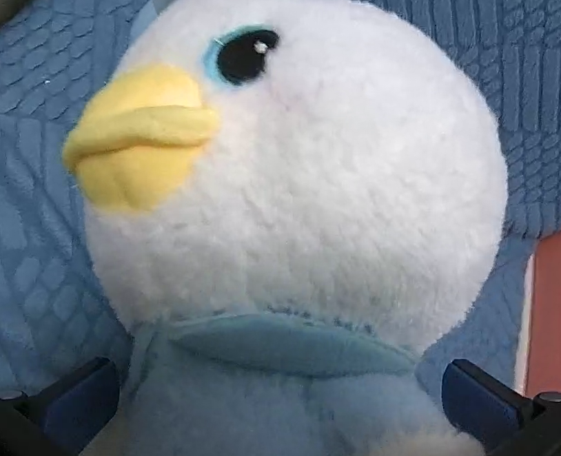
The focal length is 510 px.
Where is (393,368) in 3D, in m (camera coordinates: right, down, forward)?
(0.026, 0.031, 0.112)

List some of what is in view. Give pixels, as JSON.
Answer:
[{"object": "white plush penguin", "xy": [290, 162]}]

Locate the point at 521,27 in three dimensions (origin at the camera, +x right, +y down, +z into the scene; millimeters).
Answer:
(132, -113, 250)

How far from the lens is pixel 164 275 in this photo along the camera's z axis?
116 millimetres

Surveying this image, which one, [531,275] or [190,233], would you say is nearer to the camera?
[190,233]

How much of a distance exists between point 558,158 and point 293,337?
10.98 inches

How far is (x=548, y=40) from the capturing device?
0.25 meters

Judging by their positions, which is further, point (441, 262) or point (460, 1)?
point (460, 1)

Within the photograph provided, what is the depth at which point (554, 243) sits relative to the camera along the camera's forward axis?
0.37 metres

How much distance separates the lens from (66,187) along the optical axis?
172mm

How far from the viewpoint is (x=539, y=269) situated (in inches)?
14.58

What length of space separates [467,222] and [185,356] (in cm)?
7.2

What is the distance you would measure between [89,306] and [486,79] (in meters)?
0.25

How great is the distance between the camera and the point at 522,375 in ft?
1.08

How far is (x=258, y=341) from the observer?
0.359ft

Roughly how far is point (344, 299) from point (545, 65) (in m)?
0.23

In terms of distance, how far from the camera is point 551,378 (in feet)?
1.02

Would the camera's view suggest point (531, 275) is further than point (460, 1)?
Yes
